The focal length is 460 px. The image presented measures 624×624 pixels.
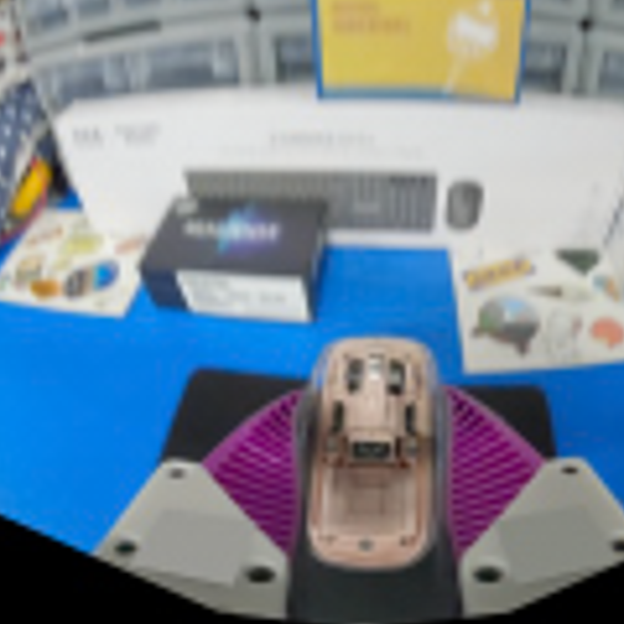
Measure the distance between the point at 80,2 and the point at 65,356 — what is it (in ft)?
1.12

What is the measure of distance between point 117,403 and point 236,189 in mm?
211

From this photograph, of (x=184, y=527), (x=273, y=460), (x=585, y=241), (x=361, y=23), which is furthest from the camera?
(x=585, y=241)

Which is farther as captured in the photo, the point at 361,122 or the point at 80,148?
the point at 80,148

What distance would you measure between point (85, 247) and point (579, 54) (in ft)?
1.74

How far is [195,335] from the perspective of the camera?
14.61 inches

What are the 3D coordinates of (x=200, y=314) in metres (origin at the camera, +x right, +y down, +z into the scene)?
(-0.096, 0.005, 0.385)

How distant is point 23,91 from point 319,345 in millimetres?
463

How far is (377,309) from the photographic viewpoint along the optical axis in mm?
369

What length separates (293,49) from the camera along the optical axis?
13.60 inches

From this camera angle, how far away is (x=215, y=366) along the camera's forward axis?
348 millimetres

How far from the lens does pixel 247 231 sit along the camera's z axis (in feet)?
1.20

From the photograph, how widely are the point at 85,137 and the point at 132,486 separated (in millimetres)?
312

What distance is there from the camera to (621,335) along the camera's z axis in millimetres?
311

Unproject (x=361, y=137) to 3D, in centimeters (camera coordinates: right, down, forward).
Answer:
(3.7, -13.4, 33.3)

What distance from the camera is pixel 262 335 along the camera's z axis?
0.36m

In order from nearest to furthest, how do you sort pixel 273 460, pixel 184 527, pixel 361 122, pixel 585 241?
1. pixel 184 527
2. pixel 273 460
3. pixel 361 122
4. pixel 585 241

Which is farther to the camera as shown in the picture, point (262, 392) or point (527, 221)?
point (527, 221)

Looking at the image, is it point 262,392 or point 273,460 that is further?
point 262,392

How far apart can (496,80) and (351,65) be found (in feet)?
0.35

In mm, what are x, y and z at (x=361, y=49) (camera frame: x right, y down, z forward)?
(32, -181, 278)

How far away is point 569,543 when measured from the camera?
70 millimetres

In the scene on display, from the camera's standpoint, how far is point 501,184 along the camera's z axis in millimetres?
342
